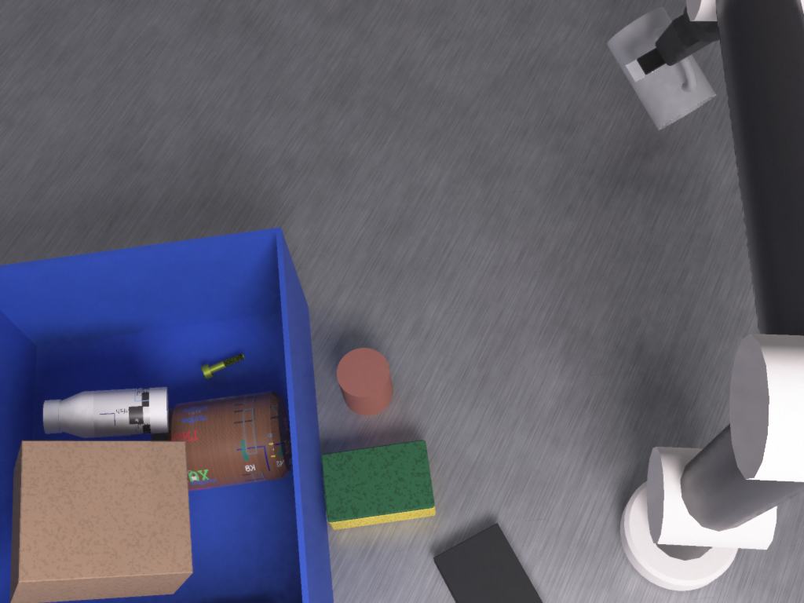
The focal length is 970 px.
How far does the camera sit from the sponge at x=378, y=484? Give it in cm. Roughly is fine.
around 91 centimetres
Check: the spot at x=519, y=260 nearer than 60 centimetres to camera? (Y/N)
N
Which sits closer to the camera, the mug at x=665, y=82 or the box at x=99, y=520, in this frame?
the box
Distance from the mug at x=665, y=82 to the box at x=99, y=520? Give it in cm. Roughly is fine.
around 71 centimetres
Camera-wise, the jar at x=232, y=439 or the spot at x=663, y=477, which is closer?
the spot at x=663, y=477
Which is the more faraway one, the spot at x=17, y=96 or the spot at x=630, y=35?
the spot at x=17, y=96
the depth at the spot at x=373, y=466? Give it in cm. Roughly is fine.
around 92 centimetres
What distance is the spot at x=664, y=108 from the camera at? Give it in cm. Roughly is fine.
around 103 centimetres
